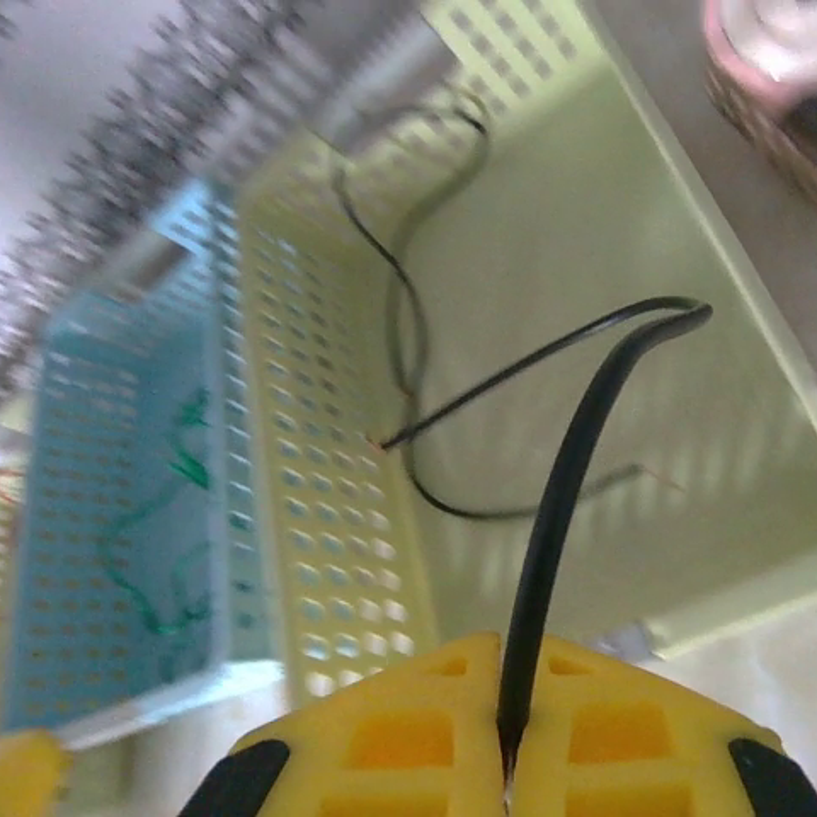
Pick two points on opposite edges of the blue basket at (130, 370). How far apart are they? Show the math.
True size: about 29.7 cm
Opposite edges: (129, 729), (191, 188)
Size in the image = sqrt((191 - 129)^2 + (729 - 188)^2) = 545 px
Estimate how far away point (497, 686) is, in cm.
7.4
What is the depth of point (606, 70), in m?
0.336
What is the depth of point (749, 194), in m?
0.278
